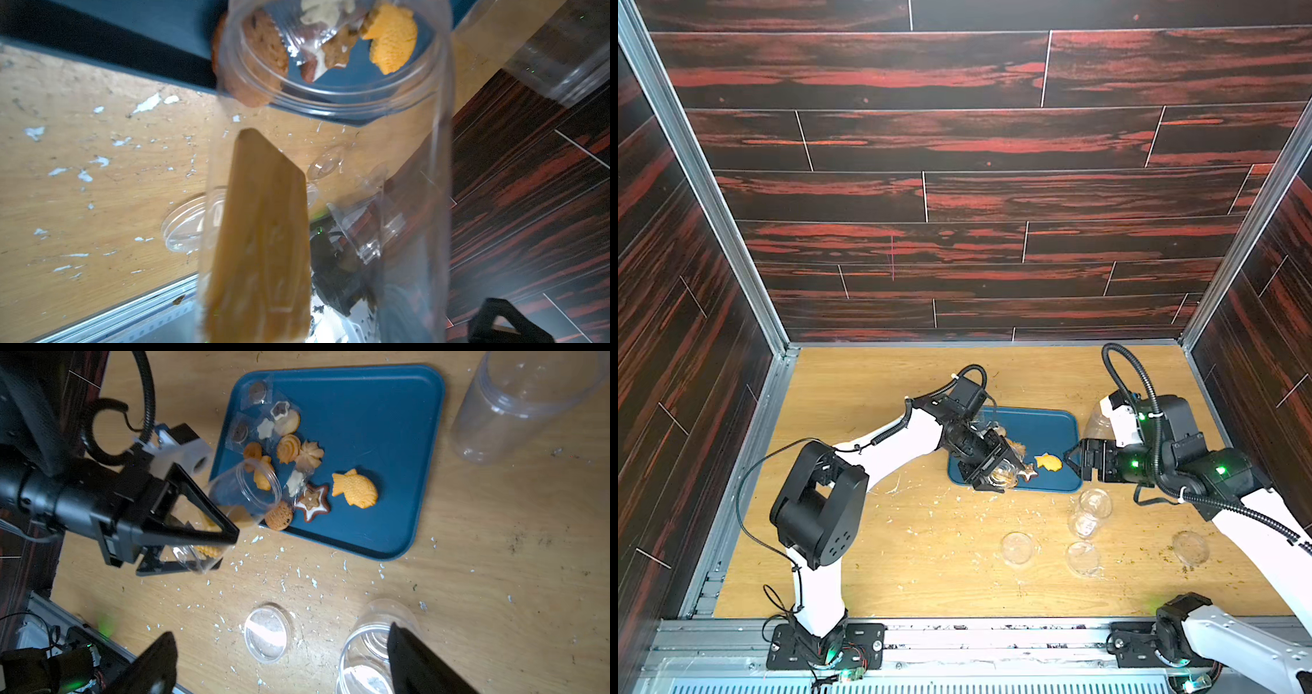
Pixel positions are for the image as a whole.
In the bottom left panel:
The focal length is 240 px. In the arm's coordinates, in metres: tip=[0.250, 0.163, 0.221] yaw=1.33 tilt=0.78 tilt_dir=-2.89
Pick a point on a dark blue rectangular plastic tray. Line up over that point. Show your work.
Dark blue rectangular plastic tray: at (395, 426)
Going straight down, the gripper lands at: (357, 589)
Gap right in the image ≈ 0.056 m
Gap up in the image ≈ 0.182 m
Image right, in the arm's axes = (cos(yaw), sin(yaw)) = (cos(1.33), sin(1.33)) = (0.238, 0.971)
Image up, in the arm's axes = (-sin(yaw), cos(yaw)) = (-0.971, 0.238)
Move = gap right × image right + gap up × image up = 0.056 × (0.238, 0.971) + 0.182 × (-0.971, 0.238) = (-0.163, 0.098) m
Goal = tip + move = (0.250, 0.163) + (-0.163, 0.098) = (0.087, 0.261) m
Distance to move = √((-0.163)² + 0.098²) = 0.190 m
Already lined up (within 0.02 m)? 0.190 ≥ 0.02, so no
